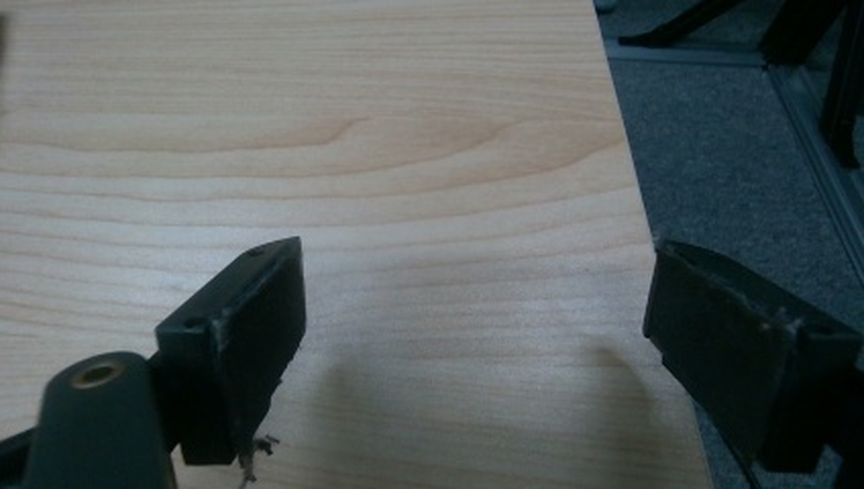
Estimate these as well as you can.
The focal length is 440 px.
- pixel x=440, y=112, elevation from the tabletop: 0.0 cm
